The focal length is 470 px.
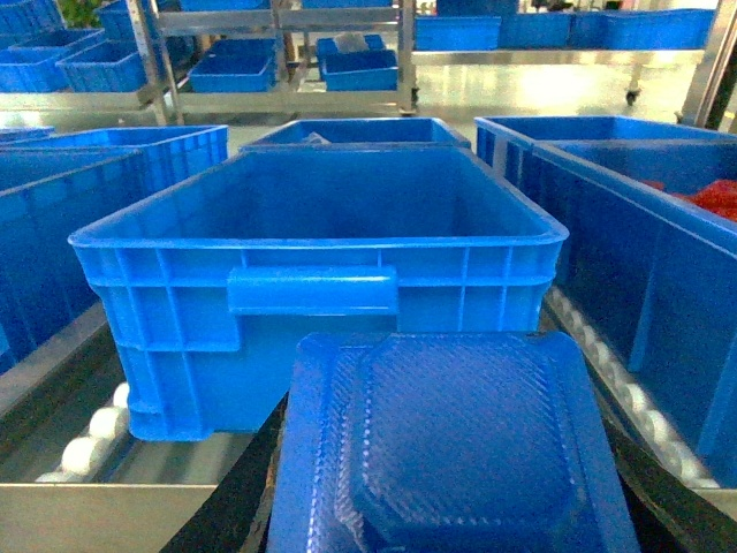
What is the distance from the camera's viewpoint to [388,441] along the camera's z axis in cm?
6.3

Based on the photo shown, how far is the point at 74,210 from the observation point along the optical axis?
0.543 metres

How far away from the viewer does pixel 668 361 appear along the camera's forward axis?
375 mm

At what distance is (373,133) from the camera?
1.092 meters

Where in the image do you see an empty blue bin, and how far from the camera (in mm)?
(317,278), 271 mm

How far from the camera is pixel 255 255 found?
0.901 ft

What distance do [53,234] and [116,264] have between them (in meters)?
0.294

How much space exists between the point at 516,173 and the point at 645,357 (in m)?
0.445

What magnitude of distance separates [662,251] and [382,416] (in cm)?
38.5

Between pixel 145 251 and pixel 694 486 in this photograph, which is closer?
pixel 145 251

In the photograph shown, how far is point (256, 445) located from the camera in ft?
0.228

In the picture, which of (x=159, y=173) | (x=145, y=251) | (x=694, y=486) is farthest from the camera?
(x=159, y=173)

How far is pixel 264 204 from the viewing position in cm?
69.1

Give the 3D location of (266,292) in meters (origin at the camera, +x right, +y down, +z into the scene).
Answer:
(-0.066, 0.004, 0.273)

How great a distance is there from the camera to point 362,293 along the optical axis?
0.273m

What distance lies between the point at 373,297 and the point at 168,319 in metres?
0.137

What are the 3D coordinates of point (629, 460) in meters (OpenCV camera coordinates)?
(0.037, 0.026, 0.068)

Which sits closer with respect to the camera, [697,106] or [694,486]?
[694,486]
